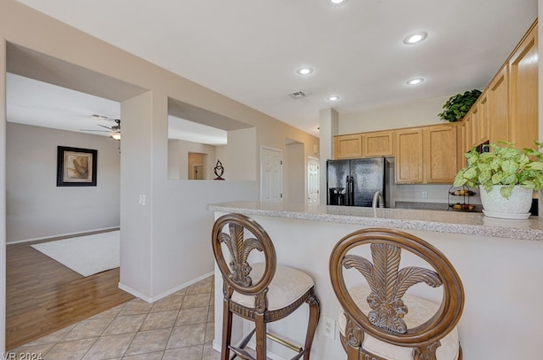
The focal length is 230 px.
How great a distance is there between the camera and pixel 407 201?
3.88 meters

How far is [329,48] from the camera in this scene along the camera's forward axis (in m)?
2.21

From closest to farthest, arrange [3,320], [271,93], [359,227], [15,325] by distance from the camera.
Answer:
[359,227]
[3,320]
[15,325]
[271,93]

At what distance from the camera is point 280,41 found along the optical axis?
212 centimetres

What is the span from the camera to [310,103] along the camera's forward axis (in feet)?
12.5

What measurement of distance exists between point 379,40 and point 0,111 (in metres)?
2.95

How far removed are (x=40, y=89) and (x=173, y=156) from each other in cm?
409

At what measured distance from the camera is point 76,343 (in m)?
1.87

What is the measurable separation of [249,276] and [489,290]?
3.68 feet

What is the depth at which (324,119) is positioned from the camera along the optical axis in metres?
4.19

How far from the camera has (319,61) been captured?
246 centimetres

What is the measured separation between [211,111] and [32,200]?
488 cm

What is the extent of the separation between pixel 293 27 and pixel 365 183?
2.40 meters

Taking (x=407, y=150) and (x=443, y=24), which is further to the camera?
(x=407, y=150)

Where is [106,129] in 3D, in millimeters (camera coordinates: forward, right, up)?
(5518, -3833, 1176)

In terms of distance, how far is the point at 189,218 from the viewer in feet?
9.76

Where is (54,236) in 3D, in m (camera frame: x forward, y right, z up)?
(5.33, -4.86, -1.27)

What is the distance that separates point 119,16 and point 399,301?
8.38 feet

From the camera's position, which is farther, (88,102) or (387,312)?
(88,102)

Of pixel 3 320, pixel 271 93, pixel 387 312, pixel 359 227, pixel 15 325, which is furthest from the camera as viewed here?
pixel 271 93

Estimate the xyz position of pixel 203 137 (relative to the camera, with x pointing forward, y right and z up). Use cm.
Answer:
(685, -198, 124)

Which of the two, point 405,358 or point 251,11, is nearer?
point 405,358

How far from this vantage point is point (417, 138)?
3.53 m
